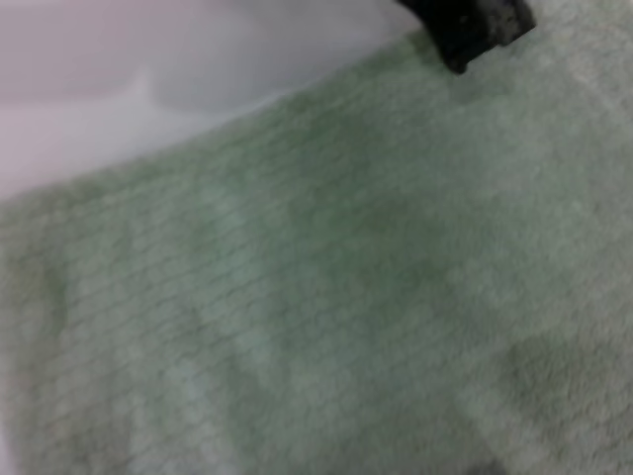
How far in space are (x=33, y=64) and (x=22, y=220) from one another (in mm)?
90

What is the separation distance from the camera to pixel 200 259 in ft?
0.891

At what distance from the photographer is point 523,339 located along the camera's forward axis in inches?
10.53

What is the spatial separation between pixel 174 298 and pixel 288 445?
0.080 meters

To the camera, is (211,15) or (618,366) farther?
(211,15)

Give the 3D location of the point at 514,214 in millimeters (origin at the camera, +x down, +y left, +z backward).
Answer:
(-12, -91, -286)

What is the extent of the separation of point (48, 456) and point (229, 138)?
15.8 centimetres

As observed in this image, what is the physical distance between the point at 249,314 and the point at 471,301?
0.100m

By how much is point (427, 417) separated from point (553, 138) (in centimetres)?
15.1

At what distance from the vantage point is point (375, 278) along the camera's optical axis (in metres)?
0.273

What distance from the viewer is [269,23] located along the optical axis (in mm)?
321

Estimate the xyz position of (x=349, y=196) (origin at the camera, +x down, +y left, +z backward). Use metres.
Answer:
(-0.020, -0.013, -0.285)

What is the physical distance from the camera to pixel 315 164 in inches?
11.37

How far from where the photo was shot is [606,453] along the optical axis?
254 millimetres

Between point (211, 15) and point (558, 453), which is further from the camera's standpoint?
point (211, 15)

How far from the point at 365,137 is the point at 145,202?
109 millimetres

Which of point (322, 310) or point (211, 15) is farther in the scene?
point (211, 15)

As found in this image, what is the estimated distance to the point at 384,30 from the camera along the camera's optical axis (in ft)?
1.059

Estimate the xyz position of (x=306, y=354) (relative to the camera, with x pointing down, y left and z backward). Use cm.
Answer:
(5.0, 0.7, -26.1)

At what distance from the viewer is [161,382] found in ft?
0.834

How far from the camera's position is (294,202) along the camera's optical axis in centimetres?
28.2
